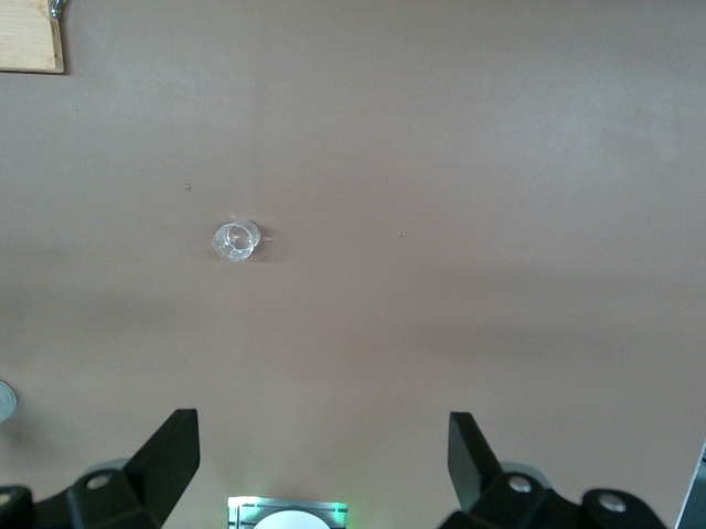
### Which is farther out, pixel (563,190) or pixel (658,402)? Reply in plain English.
Of pixel (563,190) and pixel (658,402), the more remote from the camera is pixel (658,402).

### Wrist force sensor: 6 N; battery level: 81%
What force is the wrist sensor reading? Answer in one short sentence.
The wrist force sensor reads 6 N.

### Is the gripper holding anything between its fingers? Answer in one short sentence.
No, there is nothing held between the fingers.

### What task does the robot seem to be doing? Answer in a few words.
Possibly reaching for a glass object

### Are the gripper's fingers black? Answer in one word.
Yes

